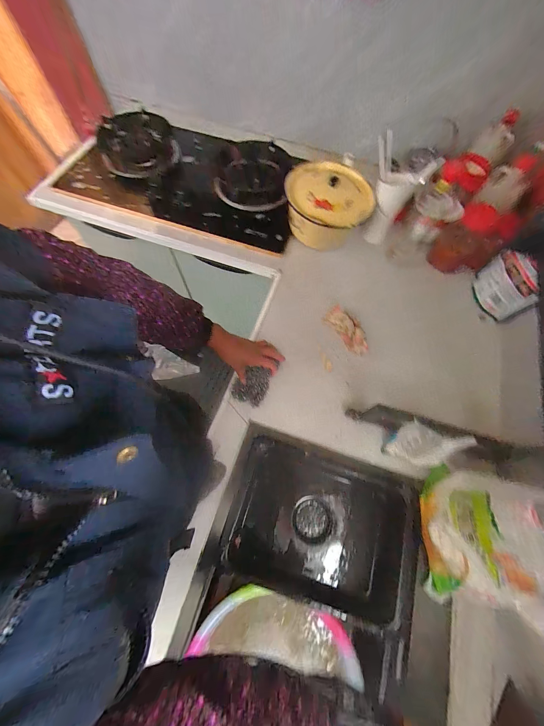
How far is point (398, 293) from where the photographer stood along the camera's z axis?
0.693m

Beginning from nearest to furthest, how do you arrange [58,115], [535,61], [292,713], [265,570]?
1. [292,713]
2. [265,570]
3. [535,61]
4. [58,115]

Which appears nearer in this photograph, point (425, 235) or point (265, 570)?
point (265, 570)

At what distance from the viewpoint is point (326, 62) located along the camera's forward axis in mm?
637

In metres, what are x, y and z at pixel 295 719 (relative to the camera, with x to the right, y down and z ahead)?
(0.021, 0.330, 0.243)

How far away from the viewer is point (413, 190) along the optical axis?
1.949 feet

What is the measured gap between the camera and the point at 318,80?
681mm

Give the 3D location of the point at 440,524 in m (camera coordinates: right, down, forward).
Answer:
(0.286, 0.274, 0.445)

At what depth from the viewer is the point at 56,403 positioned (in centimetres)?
16.8

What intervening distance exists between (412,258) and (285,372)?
0.474 metres

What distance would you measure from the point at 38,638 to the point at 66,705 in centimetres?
3.4

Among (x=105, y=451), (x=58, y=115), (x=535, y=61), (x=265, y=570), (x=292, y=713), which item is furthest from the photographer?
(x=58, y=115)

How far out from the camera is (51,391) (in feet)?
0.551

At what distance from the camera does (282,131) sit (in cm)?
87.6

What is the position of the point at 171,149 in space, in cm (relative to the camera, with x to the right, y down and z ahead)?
(-32.6, -69.4, 85.1)

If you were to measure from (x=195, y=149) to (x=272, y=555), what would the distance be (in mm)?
1149

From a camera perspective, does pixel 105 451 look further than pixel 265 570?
No

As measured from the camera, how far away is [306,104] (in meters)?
0.782

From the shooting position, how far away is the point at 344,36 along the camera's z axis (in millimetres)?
567

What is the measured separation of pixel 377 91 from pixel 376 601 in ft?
4.195

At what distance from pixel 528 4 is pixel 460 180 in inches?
13.66

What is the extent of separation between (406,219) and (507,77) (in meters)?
0.474

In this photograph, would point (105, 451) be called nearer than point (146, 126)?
Yes
